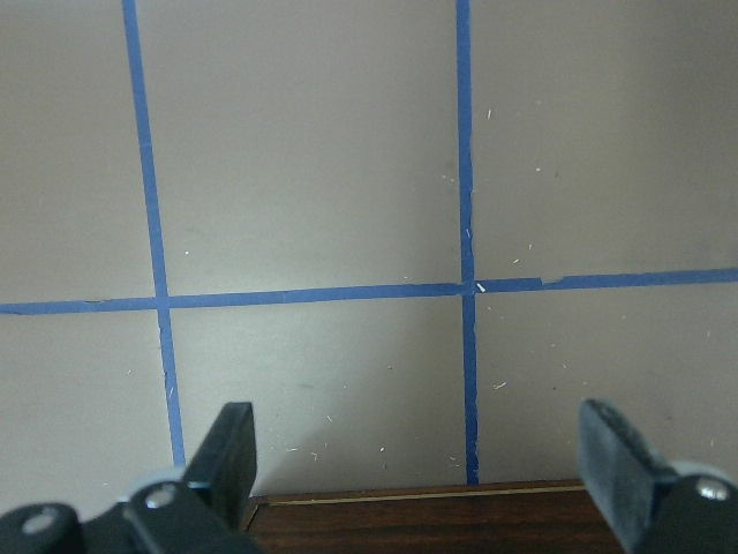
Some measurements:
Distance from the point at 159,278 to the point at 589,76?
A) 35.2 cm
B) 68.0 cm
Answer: A
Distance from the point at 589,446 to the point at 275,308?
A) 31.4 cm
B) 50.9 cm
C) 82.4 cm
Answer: A
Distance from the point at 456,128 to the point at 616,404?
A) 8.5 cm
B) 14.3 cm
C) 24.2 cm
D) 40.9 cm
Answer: C
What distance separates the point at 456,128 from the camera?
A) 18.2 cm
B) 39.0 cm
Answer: B
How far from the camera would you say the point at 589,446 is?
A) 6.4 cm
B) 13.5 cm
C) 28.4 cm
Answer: B
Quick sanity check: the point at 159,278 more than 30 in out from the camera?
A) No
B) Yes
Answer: A
